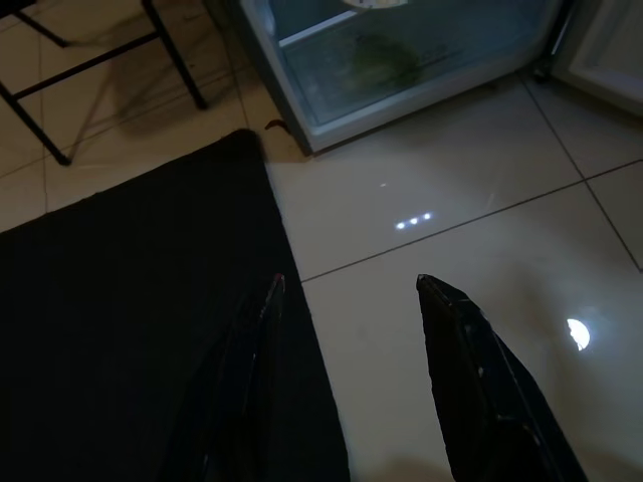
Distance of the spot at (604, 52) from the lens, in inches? Close to 19.8 inches.
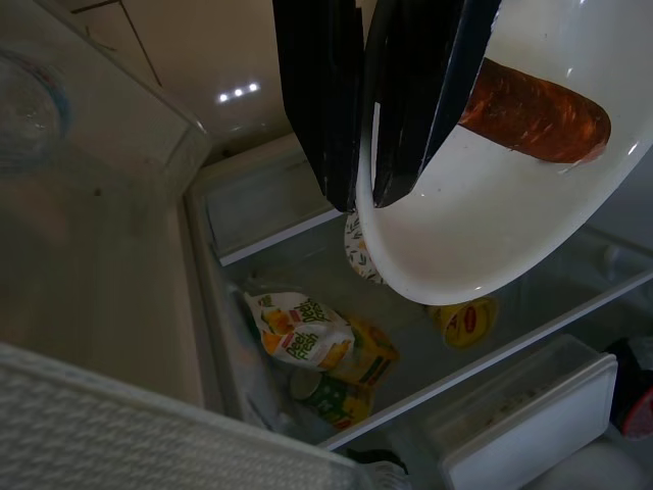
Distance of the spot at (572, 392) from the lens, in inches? Close to 11.1 inches.
